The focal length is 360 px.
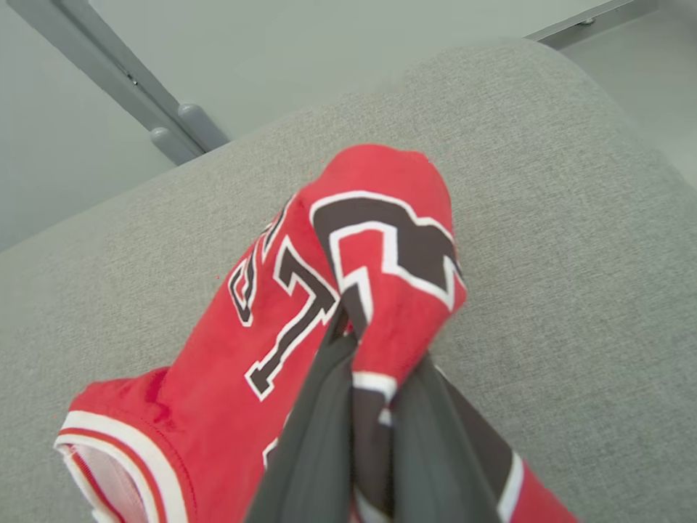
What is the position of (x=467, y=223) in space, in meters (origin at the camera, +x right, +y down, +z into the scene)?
(0.064, -0.021, 0.192)

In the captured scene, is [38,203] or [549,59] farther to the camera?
[38,203]

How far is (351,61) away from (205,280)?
52.9 centimetres

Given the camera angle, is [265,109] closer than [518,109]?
No

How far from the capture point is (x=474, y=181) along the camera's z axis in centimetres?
20.0

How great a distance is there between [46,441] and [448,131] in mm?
298

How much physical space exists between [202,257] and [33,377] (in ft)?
0.43

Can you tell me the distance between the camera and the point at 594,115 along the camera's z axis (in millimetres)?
197

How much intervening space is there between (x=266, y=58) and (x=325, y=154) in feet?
1.40

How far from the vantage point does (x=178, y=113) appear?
0.61m

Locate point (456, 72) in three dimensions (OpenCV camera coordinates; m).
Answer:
(0.072, -0.127, 0.237)

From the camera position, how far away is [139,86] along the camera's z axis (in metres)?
0.55

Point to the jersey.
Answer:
[242,341]

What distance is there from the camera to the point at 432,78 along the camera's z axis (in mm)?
238

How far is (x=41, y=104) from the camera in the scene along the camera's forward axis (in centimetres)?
52.4

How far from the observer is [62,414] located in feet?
0.68

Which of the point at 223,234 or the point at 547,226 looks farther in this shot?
the point at 223,234

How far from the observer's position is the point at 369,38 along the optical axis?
57.5 cm
